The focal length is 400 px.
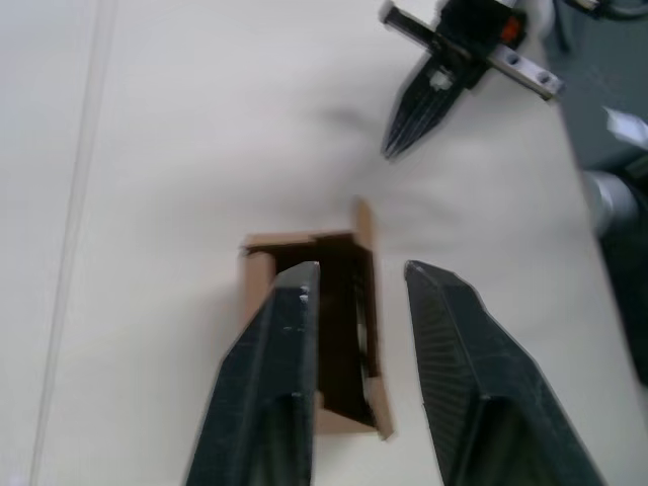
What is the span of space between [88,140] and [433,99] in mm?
262

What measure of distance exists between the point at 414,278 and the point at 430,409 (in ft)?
0.092

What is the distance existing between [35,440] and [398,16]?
331mm

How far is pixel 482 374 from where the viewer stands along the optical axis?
60mm

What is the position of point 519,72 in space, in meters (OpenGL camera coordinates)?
(0.106, 0.092, -0.212)

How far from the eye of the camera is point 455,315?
2.75 inches

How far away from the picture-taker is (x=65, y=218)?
28.7 centimetres

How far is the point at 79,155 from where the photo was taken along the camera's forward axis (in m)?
0.305

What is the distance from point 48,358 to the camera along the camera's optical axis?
25.4cm

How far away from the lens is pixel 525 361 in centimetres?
6.3

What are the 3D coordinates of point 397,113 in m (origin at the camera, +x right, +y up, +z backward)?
(0.043, 0.075, -0.232)

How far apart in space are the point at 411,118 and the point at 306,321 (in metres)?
0.188

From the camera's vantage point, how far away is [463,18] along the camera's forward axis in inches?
8.15

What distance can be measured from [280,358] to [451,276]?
4.1 cm

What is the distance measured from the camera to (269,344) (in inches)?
2.58

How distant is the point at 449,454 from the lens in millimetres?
68

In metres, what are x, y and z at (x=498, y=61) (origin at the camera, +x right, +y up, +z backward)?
(0.093, 0.097, -0.210)
